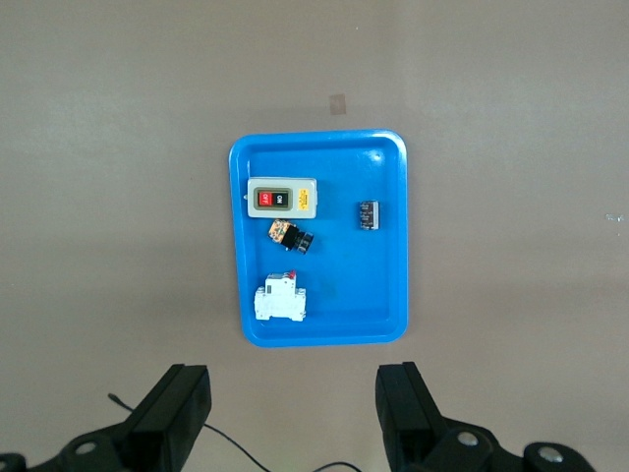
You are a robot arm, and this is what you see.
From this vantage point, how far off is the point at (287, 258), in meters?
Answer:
0.621 m.
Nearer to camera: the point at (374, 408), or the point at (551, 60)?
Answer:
The point at (551, 60).
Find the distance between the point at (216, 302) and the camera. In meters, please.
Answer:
Depth: 0.634 m.
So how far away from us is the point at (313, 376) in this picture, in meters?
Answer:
The point at (313, 376) sits about 0.657 m away.
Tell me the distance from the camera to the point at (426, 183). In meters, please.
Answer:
0.600 m from the camera.
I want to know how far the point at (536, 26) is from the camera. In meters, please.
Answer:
Its depth is about 0.559 m.
